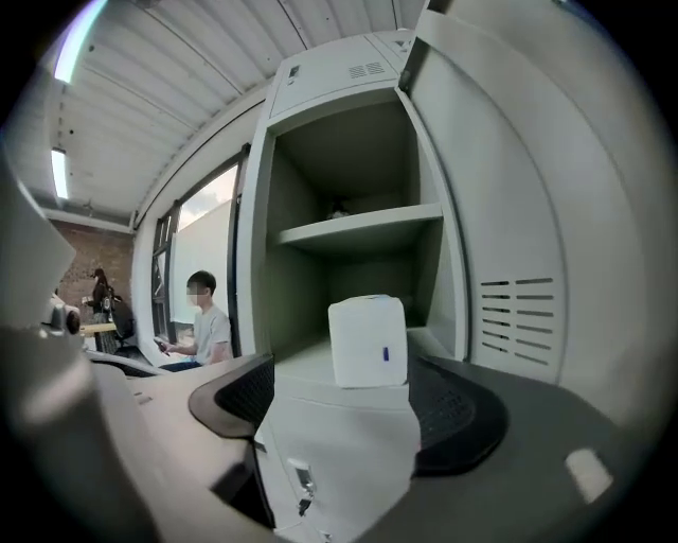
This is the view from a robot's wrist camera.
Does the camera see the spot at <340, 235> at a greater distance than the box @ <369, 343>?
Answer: Yes
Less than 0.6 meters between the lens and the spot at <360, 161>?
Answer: Yes
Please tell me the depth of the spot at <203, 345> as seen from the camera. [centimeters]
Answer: 95.2 centimeters from the camera.
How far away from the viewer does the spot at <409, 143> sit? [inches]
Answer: Maybe 10.1 inches.
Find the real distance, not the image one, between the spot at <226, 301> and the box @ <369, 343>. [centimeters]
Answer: It's about 140.0 centimeters.
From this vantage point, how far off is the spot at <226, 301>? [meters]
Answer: About 1.153 meters.
